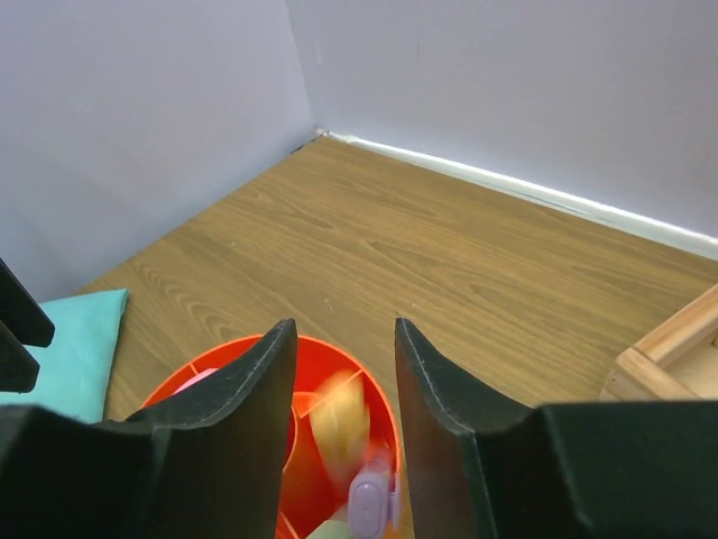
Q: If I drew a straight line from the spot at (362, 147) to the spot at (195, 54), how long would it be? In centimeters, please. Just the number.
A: 24.5
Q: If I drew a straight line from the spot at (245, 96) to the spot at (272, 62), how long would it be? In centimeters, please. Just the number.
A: 6.3
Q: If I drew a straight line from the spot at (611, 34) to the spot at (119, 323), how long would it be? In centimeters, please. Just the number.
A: 51.8
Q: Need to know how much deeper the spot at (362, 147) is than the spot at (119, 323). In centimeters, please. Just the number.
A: 20.6
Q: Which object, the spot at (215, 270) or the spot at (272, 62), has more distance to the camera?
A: spot at (272, 62)
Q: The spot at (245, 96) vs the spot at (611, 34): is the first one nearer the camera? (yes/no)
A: No.
